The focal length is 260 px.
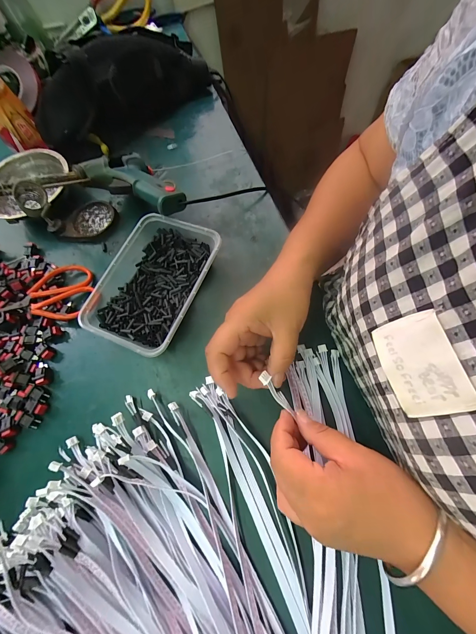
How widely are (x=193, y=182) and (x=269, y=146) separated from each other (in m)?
0.616

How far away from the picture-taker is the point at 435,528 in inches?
6.31

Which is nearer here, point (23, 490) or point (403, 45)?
point (23, 490)

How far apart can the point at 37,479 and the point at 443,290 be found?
1.281 feet

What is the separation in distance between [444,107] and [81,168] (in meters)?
0.379

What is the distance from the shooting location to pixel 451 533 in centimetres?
16.0

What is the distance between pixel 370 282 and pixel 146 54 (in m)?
0.474

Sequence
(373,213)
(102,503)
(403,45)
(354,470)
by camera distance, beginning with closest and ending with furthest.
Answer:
1. (354,470)
2. (373,213)
3. (102,503)
4. (403,45)

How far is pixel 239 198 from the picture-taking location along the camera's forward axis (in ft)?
1.220

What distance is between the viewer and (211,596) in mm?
214

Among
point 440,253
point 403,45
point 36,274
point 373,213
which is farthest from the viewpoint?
point 403,45

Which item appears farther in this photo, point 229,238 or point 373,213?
point 229,238

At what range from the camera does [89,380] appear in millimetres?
303

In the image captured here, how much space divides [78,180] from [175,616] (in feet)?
1.521

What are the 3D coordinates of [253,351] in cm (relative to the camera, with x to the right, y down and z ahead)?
(1.5, 3.3, 25.2)

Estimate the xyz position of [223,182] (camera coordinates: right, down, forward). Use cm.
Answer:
(-2.2, -20.6, 40.1)

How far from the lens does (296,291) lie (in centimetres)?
22.7

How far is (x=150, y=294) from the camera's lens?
1.070 ft

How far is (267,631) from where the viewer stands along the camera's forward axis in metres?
0.205

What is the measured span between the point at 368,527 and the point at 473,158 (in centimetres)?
22.1

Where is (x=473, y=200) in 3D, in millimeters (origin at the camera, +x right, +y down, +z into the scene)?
(128, -64, 143)

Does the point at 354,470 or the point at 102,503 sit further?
the point at 102,503

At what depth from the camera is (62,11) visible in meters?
0.624
